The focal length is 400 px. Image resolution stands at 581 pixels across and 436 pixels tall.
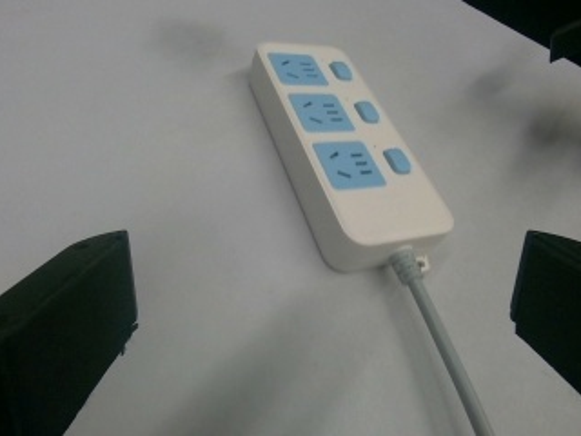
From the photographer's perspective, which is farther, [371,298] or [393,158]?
[393,158]

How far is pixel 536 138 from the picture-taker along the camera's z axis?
13.70 inches

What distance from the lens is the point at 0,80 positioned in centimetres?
22.4

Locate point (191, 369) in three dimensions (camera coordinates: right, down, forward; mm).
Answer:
(-41, 62, 160)

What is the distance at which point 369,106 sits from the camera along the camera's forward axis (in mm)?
253

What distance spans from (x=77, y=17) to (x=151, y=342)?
0.800 feet

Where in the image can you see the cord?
[442, 351]

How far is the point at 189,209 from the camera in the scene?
0.678 ft

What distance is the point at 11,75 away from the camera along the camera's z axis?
0.23 m

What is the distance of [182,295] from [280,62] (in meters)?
0.16

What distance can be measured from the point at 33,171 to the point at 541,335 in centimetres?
21.9

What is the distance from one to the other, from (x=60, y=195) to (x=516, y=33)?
53.4 centimetres

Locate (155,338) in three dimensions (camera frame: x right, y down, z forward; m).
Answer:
(-0.057, 0.051, 0.164)

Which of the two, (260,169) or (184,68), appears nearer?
(260,169)

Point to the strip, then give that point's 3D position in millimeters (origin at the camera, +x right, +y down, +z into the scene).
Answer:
[347,149], at (32, -38, 223)

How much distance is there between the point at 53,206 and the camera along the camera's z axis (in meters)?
0.19

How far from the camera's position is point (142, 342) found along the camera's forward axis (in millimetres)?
161

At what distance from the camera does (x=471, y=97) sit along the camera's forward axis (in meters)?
0.36

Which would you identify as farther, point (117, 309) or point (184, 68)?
point (184, 68)
